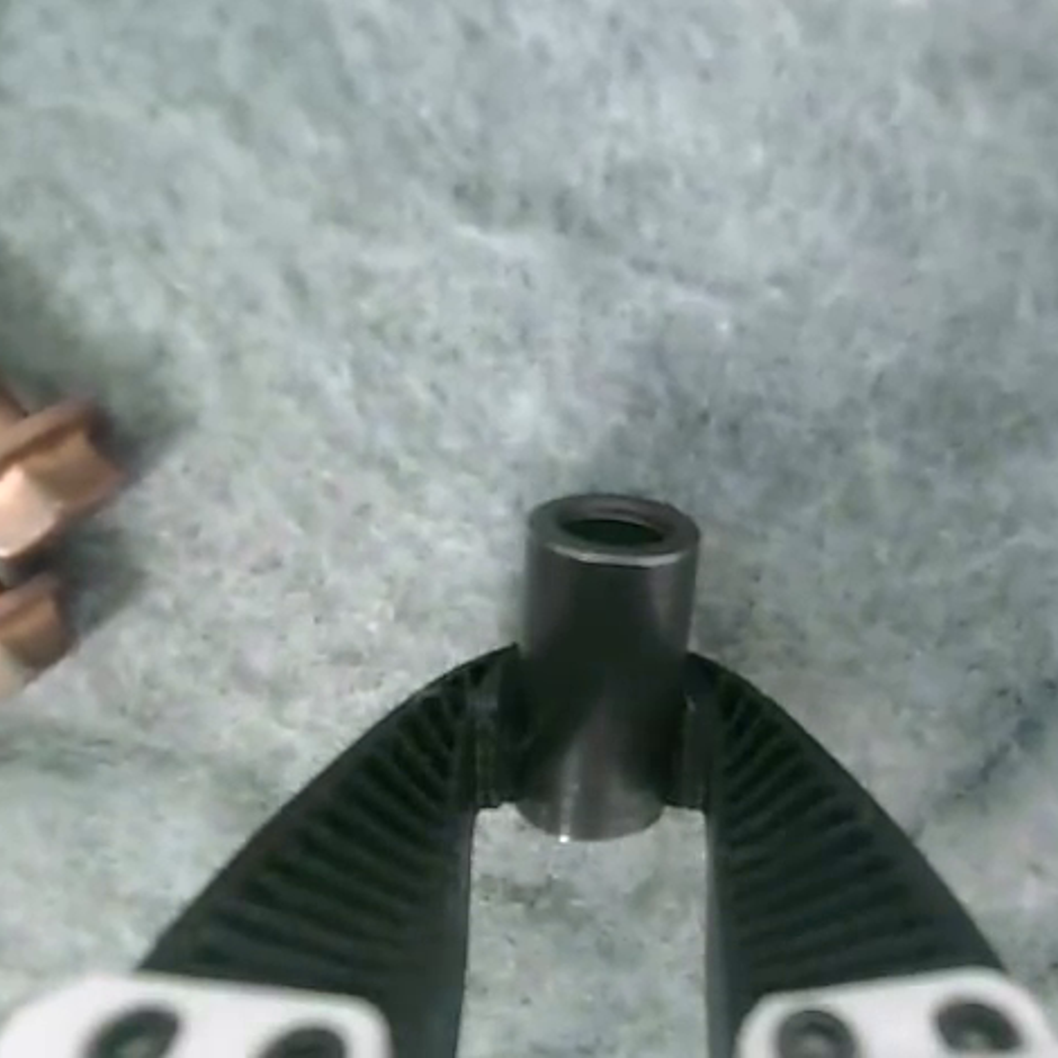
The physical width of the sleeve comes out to 17 mm.
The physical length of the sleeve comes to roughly 37 mm.
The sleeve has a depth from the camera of 99 mm.
